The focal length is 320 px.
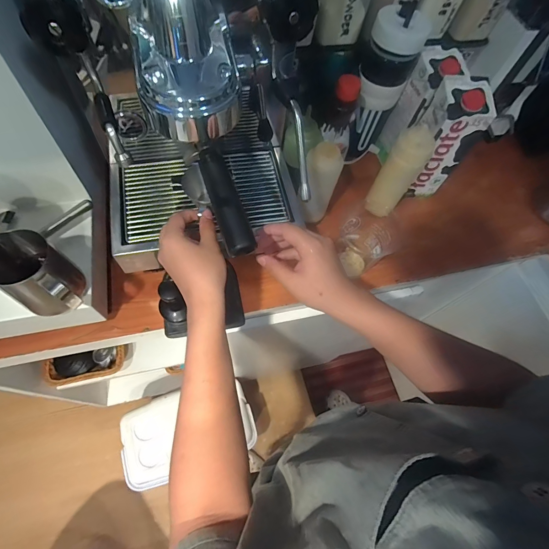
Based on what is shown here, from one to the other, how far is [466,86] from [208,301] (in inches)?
20.47

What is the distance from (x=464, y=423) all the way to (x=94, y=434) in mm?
1391

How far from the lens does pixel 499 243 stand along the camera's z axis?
63.3 cm

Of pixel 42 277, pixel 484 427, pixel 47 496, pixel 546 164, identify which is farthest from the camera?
pixel 47 496

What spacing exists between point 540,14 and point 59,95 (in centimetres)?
80.3

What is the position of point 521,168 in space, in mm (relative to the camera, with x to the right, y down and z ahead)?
(549, -235, 743)

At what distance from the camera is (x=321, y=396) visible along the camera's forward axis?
1358 millimetres

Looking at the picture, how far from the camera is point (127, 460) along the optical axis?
0.914 m

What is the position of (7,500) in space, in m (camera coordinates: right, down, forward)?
(-0.939, 0.796, 1.059)

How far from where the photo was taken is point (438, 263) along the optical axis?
24.12 inches

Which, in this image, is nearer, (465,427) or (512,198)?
(465,427)

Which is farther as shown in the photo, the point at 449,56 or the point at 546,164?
the point at 546,164

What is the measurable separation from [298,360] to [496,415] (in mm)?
1109

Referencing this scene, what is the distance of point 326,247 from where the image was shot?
1.244 ft

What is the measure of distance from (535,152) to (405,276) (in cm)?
47.9

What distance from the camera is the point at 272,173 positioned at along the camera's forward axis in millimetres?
520

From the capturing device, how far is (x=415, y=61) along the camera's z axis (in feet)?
1.788

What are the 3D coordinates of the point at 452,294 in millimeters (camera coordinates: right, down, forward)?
(455, 53, 837)

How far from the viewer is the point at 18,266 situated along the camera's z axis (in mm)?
392

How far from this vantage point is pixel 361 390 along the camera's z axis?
131.9cm

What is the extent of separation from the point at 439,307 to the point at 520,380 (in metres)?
0.556

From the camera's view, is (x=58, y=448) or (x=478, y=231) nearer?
(x=478, y=231)

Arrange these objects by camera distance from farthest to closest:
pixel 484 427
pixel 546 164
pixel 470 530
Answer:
pixel 546 164 > pixel 484 427 > pixel 470 530
